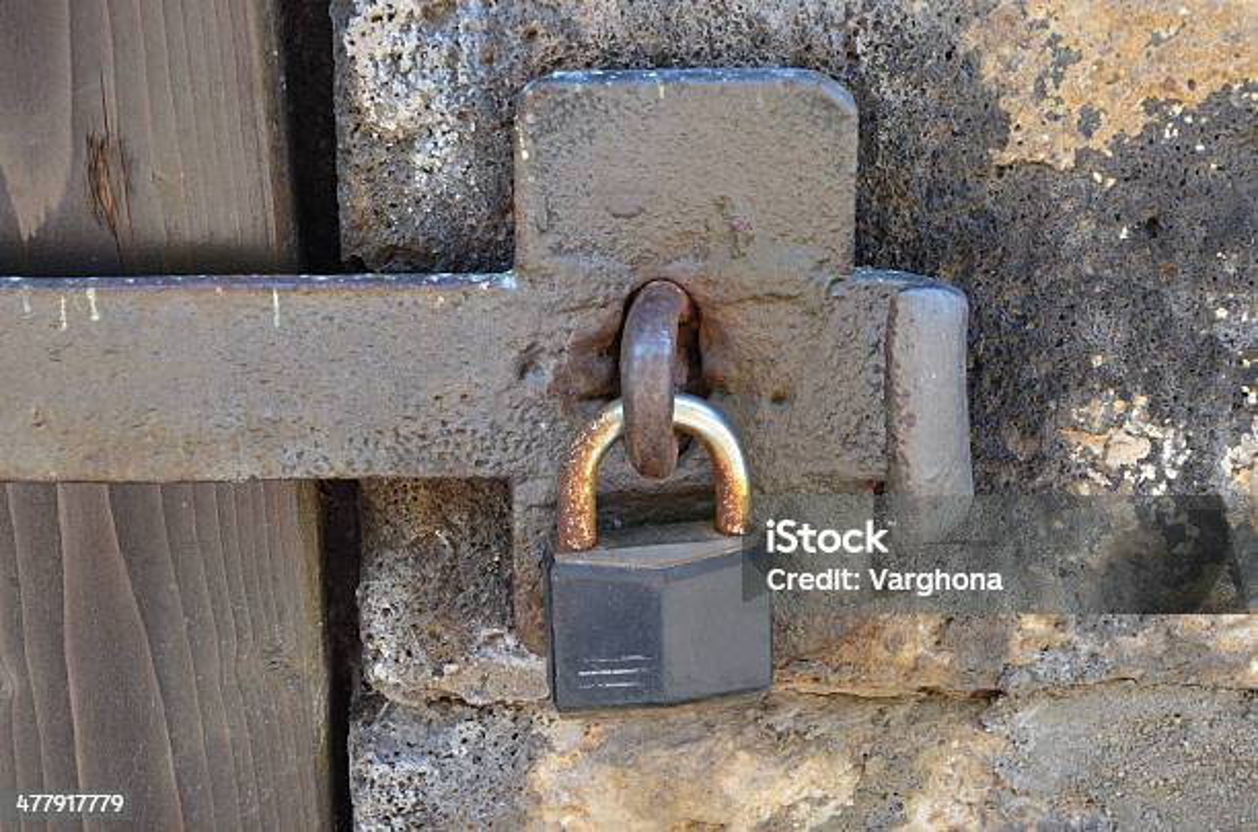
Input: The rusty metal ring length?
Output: around 1.7 inches
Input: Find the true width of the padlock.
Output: around 2.0 inches
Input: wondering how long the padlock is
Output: around 2.8 inches
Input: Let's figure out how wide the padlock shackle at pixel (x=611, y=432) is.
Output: around 1.7 inches
